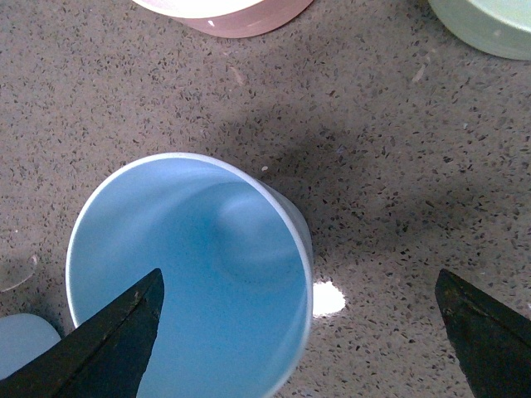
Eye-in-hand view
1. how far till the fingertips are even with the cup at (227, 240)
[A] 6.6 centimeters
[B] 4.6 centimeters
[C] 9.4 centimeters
[A] 6.6 centimeters
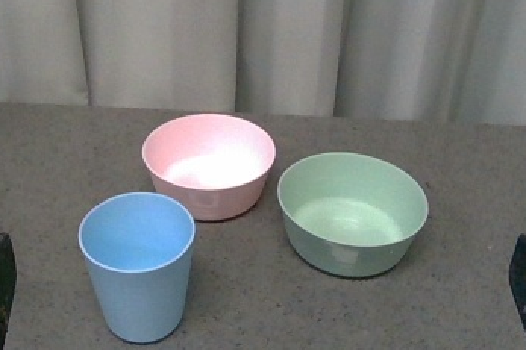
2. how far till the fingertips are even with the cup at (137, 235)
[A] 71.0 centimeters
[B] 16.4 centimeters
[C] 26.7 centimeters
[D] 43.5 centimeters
[C] 26.7 centimeters
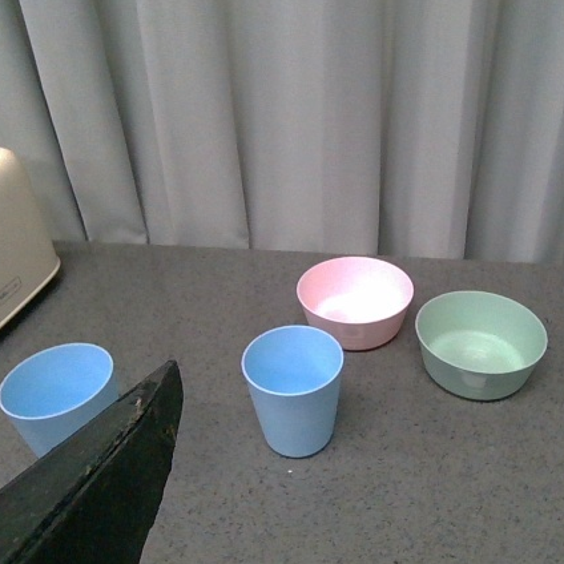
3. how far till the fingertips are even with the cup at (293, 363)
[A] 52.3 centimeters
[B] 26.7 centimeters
[B] 26.7 centimeters
